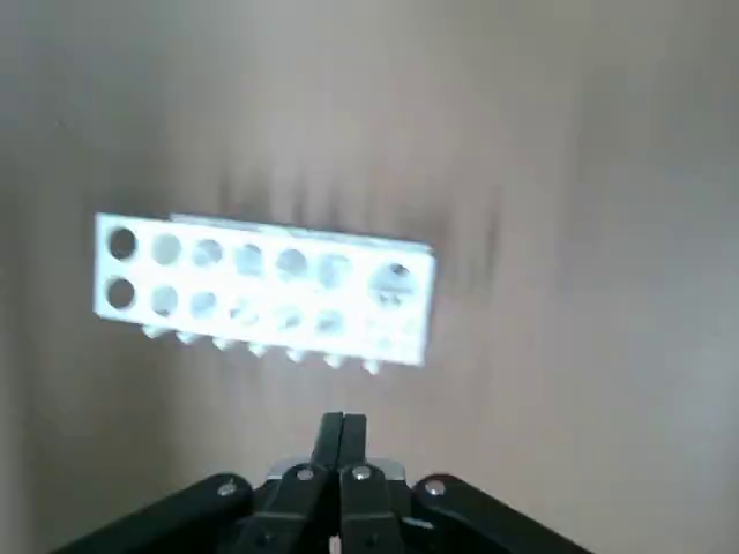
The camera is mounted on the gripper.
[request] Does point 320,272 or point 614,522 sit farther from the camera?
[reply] Point 614,522.
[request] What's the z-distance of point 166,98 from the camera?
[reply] 0.372 m.
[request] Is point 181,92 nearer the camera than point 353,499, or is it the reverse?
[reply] Point 353,499.
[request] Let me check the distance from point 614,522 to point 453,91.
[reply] 0.389 m.
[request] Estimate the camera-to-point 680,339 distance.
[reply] 0.356 m.
